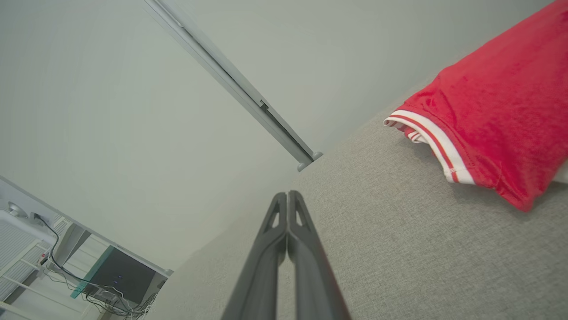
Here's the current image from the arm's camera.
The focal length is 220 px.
When the dark box at pixel (111, 277) and the surface at (481, 68) are compared by camera distance, the farther is the dark box at pixel (111, 277).
When the surface at (368, 304) and the surface at (301, 135) are compared by camera distance, the farther is the surface at (301, 135).
When the surface at (406, 300) and the surface at (219, 116) are compared by camera distance, the farther is the surface at (219, 116).
When the surface at (204, 206) and the surface at (245, 152) are compared by camera distance, the farther is the surface at (204, 206).
Measured point to point, the surface at (219, 116) and the dark box at pixel (111, 277) are 1.865 m apart.
The distance of the surface at (406, 300) from the surface at (204, 206) is about 0.895 m.
